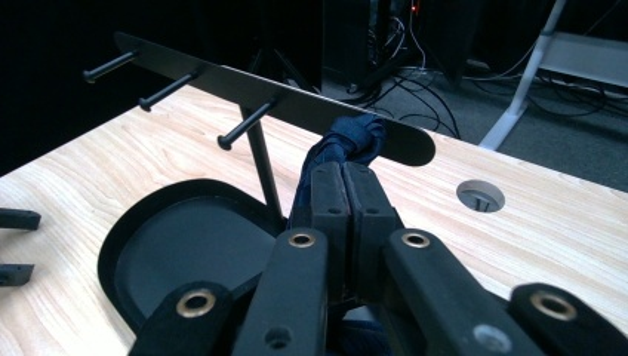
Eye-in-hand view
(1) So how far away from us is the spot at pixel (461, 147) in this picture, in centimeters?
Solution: 41.3 cm
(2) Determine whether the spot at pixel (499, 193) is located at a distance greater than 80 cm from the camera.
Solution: no
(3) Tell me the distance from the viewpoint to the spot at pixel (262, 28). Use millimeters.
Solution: 1364 mm
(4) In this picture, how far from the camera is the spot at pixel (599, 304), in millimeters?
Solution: 261 mm
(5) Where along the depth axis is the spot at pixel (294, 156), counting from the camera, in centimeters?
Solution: 42.8 cm
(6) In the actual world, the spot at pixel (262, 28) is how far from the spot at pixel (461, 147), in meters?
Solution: 1.192 m
